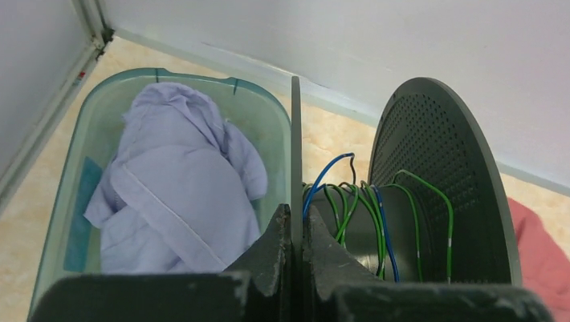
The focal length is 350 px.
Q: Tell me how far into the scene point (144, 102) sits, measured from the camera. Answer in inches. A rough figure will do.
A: 18 in.
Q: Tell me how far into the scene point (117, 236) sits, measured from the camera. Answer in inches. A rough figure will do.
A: 15 in.
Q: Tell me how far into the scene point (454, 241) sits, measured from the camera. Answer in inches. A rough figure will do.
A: 5 in.
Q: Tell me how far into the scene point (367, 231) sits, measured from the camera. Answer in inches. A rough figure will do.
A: 6 in.
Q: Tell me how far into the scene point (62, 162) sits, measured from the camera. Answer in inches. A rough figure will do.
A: 18 in.
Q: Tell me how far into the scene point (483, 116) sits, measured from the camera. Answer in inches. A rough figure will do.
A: 22 in.
